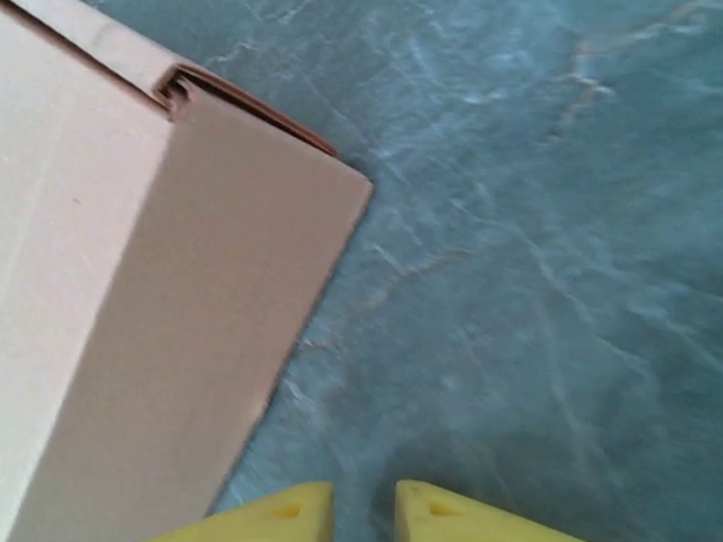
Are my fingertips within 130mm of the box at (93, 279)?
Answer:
yes
